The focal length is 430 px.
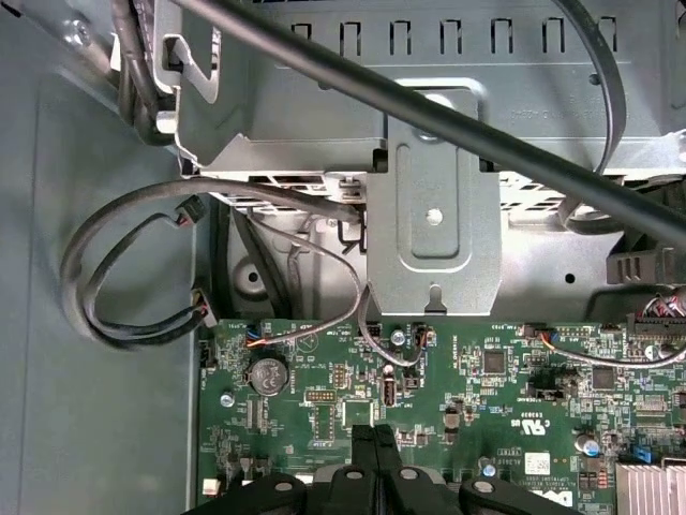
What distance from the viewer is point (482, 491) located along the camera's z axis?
9.6cm

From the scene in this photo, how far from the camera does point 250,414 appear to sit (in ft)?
0.771

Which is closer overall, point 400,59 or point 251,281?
point 400,59

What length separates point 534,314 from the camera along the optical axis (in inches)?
9.57

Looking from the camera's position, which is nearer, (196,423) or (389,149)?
(389,149)

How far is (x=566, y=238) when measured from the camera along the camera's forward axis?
245 mm

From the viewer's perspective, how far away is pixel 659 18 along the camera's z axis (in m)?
0.154

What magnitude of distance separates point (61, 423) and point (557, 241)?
0.820 feet

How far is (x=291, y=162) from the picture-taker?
0.160 meters

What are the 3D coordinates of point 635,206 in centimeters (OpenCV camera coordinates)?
(5.6, -1.1, 8.0)

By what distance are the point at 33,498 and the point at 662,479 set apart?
0.894 feet

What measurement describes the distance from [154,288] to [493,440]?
0.190m

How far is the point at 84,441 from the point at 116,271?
0.060 meters

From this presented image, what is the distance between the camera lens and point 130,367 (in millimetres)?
172

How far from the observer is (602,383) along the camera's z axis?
8.87 inches

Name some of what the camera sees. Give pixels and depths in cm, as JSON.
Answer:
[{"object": "grey metal bracket", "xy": [433, 215], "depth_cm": 15.4}, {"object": "green motherboard", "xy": [482, 364], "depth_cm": 23.0}]

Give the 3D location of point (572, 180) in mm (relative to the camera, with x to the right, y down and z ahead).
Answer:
(45, -16, 83)

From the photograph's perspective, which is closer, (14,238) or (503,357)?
(14,238)
